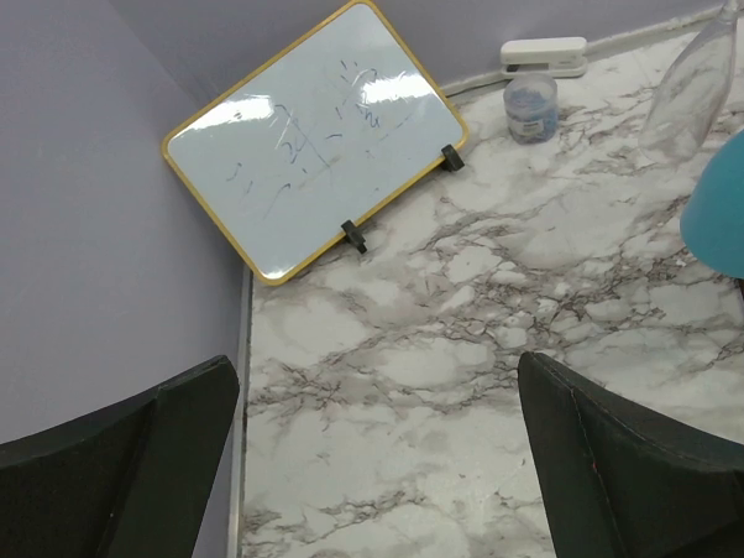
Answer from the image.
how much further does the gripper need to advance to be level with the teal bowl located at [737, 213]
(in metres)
0.138m along the approach axis.
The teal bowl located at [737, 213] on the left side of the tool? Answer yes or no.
No.
